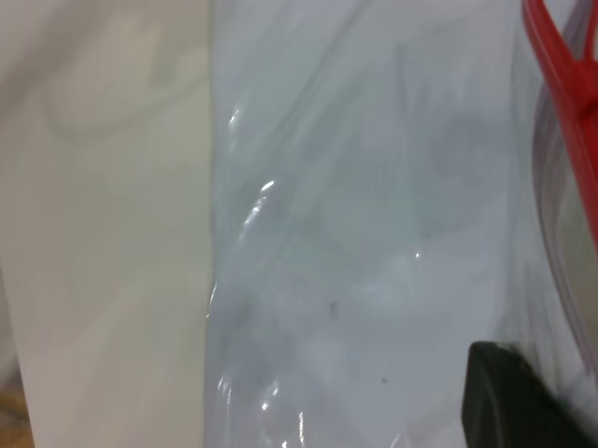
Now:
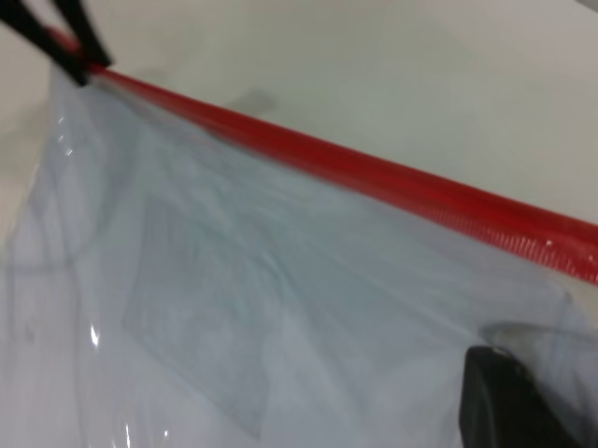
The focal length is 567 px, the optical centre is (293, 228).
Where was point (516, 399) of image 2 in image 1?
on the gripper
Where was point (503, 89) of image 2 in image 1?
out of view
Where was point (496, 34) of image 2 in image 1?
out of view
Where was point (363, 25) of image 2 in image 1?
out of view
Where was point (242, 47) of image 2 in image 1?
out of view
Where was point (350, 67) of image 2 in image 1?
out of view
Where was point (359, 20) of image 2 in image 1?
out of view
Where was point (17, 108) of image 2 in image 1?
out of view
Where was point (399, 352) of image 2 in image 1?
out of view
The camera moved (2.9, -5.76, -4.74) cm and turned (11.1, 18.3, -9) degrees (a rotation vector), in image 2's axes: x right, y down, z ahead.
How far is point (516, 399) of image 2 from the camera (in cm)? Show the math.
In image 1: it moves with the camera, so can't triangulate
Depth ~ 10.2 cm
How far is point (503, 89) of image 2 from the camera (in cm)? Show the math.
In image 1: out of view, so can't triangulate
Depth ~ 32.1 cm
